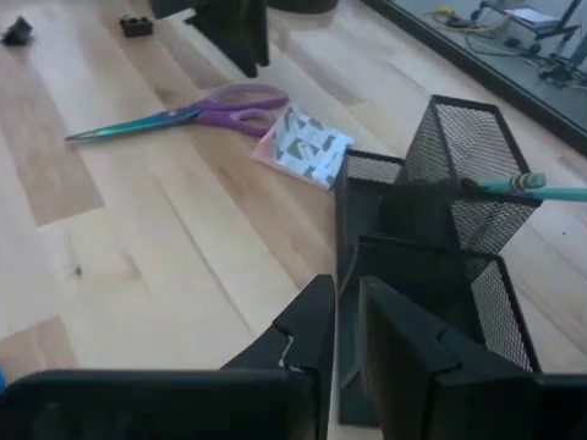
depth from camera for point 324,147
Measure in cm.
About 37.6 centimetres from the camera.
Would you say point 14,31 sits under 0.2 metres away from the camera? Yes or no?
No.
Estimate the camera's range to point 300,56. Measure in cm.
It's 50.1 centimetres away.
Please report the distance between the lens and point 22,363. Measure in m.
The camera is 0.226 metres from point 22,363.
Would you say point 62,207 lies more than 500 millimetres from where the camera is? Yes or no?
No.
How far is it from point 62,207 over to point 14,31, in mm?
My estimate is 246 millimetres.
